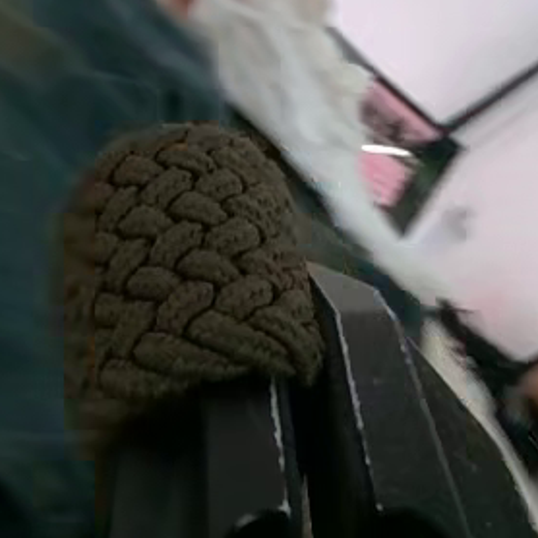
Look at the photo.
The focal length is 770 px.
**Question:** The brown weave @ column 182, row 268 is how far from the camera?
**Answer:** That's 72 mm.

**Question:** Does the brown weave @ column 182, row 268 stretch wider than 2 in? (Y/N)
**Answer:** N

